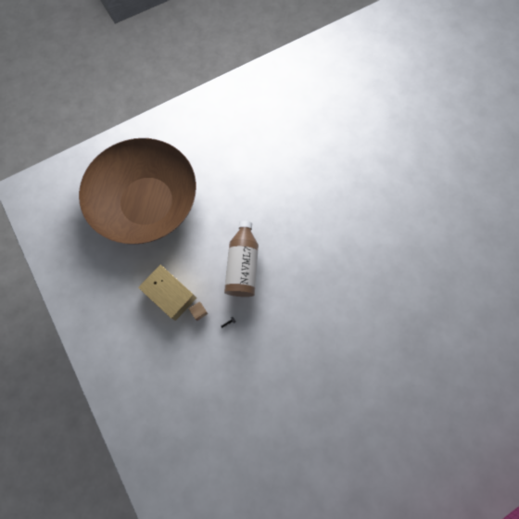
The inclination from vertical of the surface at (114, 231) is 49 degrees.
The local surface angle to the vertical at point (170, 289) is 90 degrees.
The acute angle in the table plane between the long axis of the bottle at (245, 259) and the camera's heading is 4 degrees.
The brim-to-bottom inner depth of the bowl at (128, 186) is 62 millimetres.
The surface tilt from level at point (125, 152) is 49 degrees.
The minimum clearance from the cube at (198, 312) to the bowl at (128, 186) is 156 millimetres.
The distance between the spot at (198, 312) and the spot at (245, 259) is 148 millimetres.
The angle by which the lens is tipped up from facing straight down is 16 degrees.
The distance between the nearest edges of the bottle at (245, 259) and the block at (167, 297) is 62 millimetres.
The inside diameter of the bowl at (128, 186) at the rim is 251 millimetres.
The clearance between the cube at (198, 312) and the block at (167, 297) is 9 millimetres.
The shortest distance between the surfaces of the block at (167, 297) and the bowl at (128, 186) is 51 millimetres.
